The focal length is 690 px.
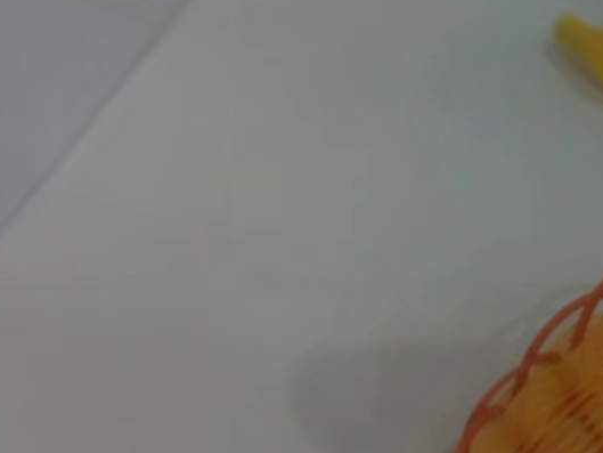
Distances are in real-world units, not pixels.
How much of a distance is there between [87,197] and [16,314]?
0.269ft

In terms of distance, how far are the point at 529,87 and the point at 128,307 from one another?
0.813ft

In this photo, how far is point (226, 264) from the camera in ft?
1.191

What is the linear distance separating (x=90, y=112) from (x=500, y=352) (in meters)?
0.286

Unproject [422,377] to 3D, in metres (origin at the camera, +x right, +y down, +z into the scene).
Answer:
(0.052, 0.065, 0.301)

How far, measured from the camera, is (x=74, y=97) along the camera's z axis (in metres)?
0.420

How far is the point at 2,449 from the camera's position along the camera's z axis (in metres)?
0.323

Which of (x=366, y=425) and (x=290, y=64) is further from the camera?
(x=290, y=64)

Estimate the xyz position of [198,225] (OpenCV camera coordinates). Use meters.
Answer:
(-0.057, -0.001, 0.383)

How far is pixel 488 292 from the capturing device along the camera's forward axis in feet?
1.049

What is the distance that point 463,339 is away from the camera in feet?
1.012

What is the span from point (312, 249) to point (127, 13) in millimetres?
205

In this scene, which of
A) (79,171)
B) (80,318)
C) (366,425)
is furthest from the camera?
(79,171)

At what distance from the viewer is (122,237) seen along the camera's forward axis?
39.0 cm

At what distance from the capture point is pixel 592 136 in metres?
0.362

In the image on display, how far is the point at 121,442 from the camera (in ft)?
1.026

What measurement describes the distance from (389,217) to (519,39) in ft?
0.473

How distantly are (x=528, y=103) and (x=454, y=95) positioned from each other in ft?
0.132

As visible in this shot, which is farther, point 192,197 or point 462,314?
point 192,197

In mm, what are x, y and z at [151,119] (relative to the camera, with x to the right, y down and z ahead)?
(-97, -69, 448)

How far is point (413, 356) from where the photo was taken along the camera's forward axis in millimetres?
308

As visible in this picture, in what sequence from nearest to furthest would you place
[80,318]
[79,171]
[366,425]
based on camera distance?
[366,425]
[80,318]
[79,171]
